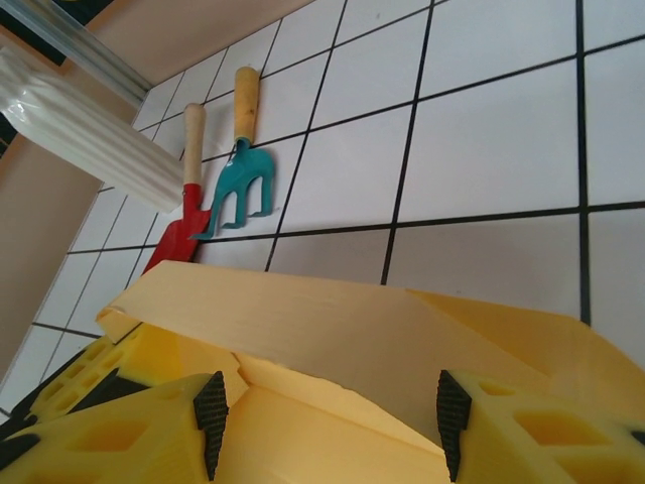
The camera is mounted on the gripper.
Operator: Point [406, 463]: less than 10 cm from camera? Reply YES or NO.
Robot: NO.
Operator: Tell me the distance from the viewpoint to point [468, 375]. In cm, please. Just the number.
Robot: 8.5
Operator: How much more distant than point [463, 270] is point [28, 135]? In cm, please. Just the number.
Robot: 12.0
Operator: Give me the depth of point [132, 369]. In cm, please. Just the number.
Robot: 17.9
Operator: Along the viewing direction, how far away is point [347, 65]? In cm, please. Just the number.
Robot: 35.3
